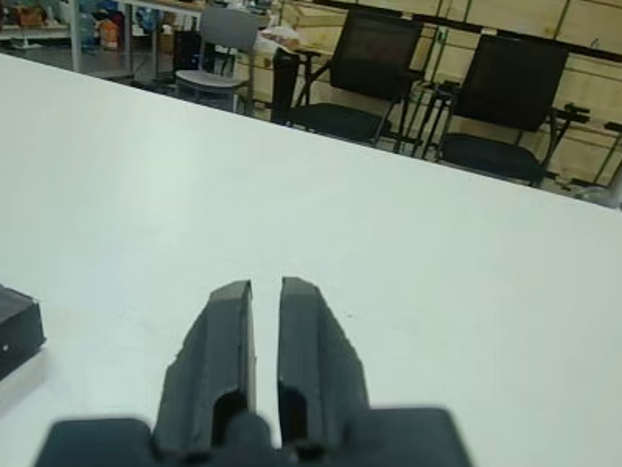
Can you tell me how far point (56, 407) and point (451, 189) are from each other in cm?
47.5

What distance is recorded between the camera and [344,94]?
9.167 feet

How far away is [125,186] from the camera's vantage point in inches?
15.41

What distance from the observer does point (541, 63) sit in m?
2.395

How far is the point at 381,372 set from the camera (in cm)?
23.5

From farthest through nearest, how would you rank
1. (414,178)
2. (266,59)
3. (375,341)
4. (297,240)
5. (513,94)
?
(266,59), (513,94), (414,178), (297,240), (375,341)

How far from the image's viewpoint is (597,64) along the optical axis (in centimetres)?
254.5

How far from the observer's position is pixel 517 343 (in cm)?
28.8

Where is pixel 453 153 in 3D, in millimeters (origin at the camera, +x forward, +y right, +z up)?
(2281, 645, 355)

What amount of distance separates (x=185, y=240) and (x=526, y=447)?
0.240 m

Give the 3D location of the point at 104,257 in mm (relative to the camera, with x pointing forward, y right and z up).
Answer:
(284, -131, -14)

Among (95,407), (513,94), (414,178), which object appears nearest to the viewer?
(95,407)

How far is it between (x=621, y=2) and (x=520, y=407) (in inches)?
111.83

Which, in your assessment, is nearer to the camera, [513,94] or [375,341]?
[375,341]

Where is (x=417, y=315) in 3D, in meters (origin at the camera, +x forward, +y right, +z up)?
(0.293, 0.067, -0.051)

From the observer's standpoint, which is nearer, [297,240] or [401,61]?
[297,240]

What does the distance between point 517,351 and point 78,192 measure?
1.103 ft

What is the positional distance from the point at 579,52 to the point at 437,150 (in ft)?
2.738

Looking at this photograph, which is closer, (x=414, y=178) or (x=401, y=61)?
(x=414, y=178)

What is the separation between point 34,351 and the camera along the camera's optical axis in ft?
0.642

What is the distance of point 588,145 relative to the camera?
2.633 meters

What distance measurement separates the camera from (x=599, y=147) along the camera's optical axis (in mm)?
2618

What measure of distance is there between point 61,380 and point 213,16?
117.49 inches
